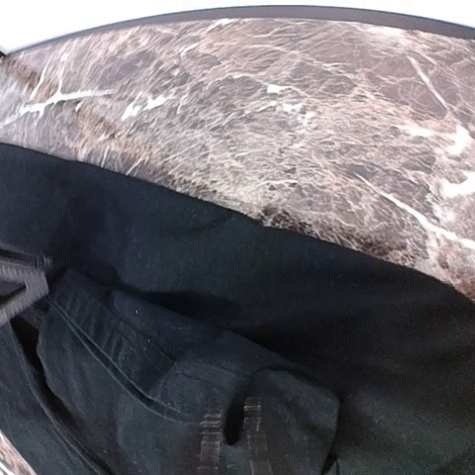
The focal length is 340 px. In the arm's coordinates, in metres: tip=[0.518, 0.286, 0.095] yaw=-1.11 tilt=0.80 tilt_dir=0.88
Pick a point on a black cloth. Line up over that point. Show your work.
Black cloth: pixel (189, 312)
Spot straight below the gripper: (286, 379)
Gap right in the image ≈ -0.056 m
Gap up in the image ≈ 0.035 m
Image right, in the arm's axes = (cos(yaw), sin(yaw)) = (cos(-1.11), sin(-1.11)) = (0.445, -0.896)
Image up, in the arm's axes = (-sin(yaw), cos(yaw)) = (0.896, 0.445)
Move = gap right × image right + gap up × image up = -0.056 × (0.445, -0.896) + 0.035 × (0.896, 0.445) = (0.006, 0.066) m
Goal = tip + move = (0.518, 0.286) + (0.006, 0.066) = (0.524, 0.352) m
Length of the move = √(0.006² + 0.066²) = 0.066 m
Lined up to begin with (within 0.02 m)? 0.066 ≥ 0.02, so no
